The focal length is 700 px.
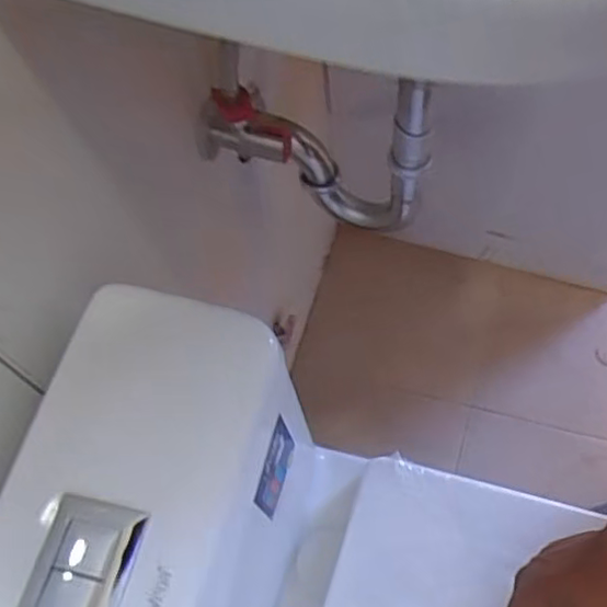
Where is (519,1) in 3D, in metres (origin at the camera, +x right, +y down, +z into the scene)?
(0.082, -0.111, 0.272)

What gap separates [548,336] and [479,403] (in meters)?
0.175

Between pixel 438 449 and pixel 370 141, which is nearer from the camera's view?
pixel 370 141

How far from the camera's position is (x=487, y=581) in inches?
21.61

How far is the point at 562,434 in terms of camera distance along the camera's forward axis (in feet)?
3.282

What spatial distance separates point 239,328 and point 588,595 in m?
0.281

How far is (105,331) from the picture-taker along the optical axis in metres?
0.420

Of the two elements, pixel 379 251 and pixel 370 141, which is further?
pixel 379 251

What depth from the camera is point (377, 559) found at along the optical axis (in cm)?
56.8

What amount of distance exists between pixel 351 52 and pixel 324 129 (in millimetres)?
408

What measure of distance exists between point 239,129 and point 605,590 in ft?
1.453

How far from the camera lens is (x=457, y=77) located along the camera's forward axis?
1.006ft

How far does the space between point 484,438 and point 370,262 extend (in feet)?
1.127

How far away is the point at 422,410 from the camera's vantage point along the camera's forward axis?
1060 millimetres

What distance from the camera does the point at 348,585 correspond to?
22.10 inches

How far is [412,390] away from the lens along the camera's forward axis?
1090 mm

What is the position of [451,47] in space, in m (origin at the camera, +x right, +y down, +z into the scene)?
(0.060, -0.100, 0.292)

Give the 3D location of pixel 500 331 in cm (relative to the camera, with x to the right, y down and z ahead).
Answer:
(32.7, 4.6, 113.4)

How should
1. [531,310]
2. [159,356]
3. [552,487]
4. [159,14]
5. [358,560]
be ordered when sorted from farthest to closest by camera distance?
[531,310] > [552,487] > [358,560] > [159,356] > [159,14]

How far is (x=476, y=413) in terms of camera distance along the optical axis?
104.3 centimetres

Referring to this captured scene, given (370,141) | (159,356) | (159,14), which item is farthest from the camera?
(370,141)

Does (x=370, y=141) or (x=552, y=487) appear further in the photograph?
(x=552, y=487)

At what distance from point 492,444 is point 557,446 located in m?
0.097
